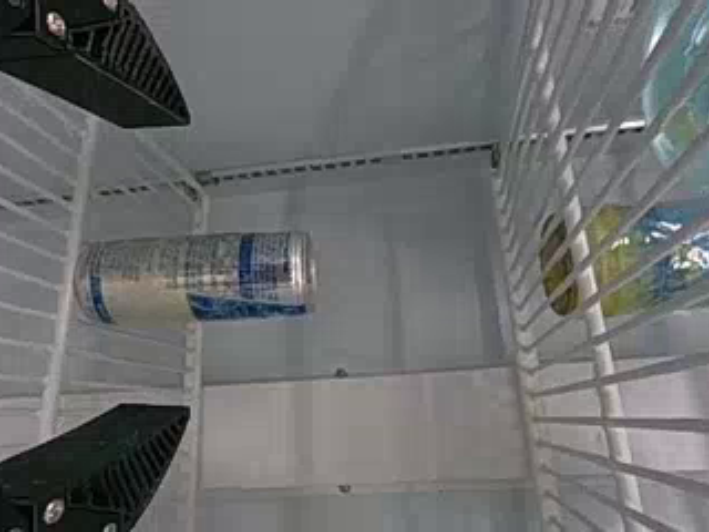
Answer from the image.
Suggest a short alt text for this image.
Can lying between white wire racks

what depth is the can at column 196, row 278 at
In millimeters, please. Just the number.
274

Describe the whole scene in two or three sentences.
A silver, white and blue can lies on its side in a pale, light-coloured compartment with white wire racks on both sides. Two black gripper fingers reach in from the left edge. On the right, behind the wire bars, there is a yellowish item and something shiny and blue.

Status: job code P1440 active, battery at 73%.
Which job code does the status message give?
The job code is P1440.

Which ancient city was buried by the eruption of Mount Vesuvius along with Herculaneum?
Pompeii

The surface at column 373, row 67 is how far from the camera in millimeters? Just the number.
323

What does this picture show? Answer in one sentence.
It shows a gripper's view of a can lying on its side between white wire racks.

